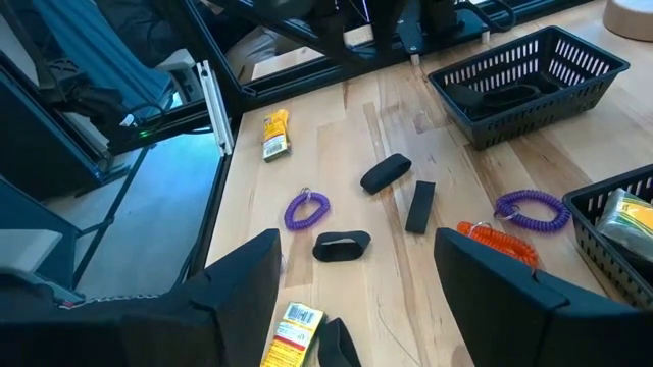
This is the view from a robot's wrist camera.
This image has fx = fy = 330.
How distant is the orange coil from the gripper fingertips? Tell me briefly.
21.8 cm in a straight line.
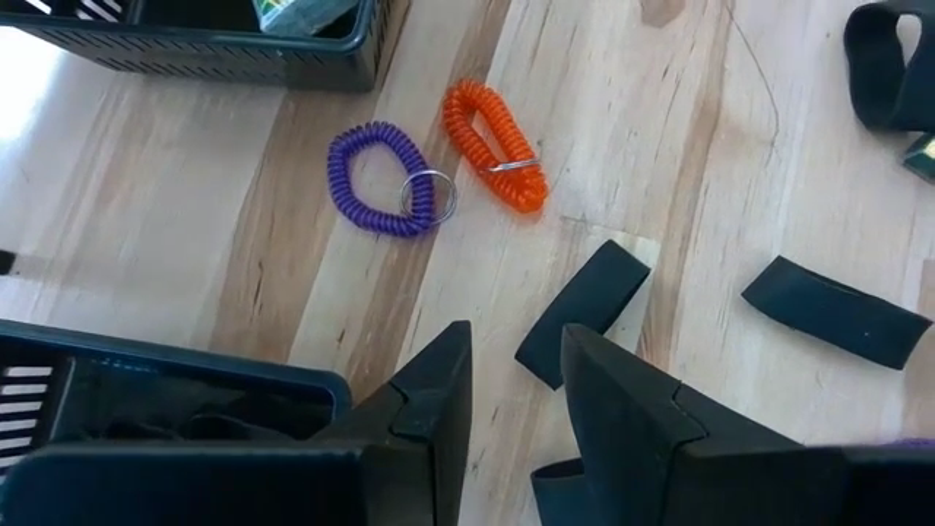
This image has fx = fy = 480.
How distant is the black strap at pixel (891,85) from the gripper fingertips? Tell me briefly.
18.5 cm in a straight line.
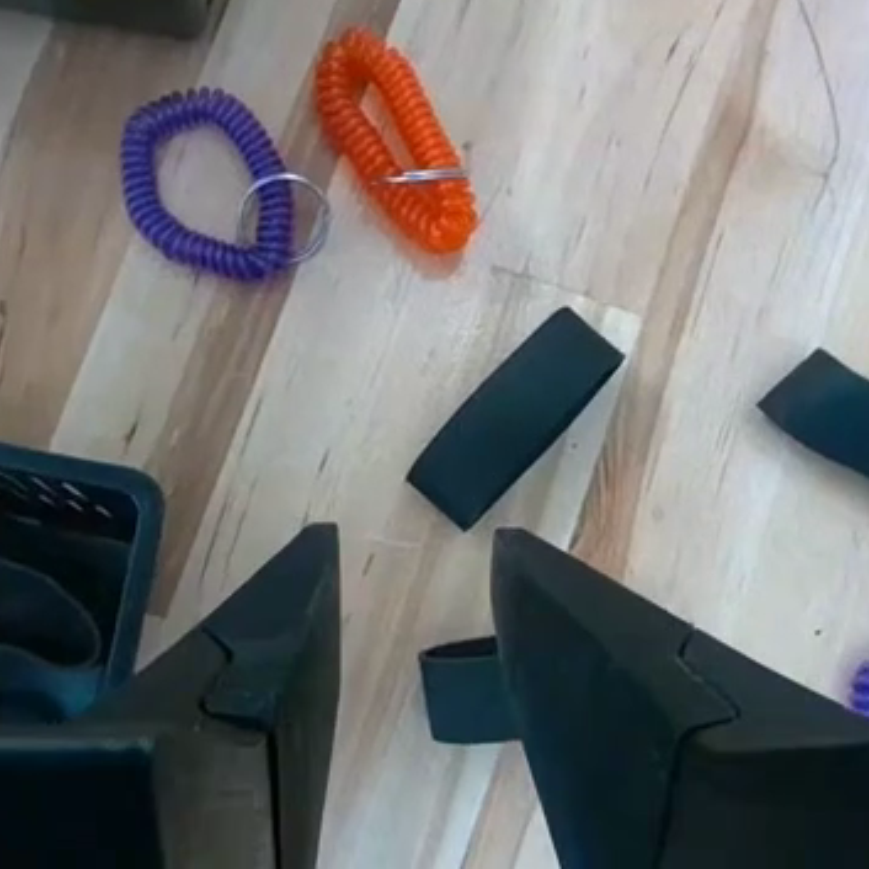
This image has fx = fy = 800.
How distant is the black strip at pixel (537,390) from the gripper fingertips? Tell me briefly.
9.5 cm in a straight line.
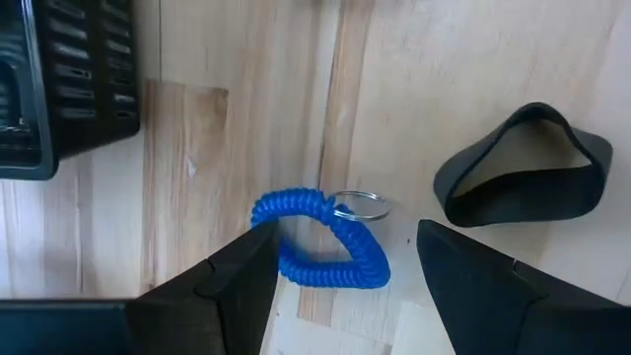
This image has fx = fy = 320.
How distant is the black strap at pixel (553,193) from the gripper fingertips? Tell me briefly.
6.7 cm in a straight line.
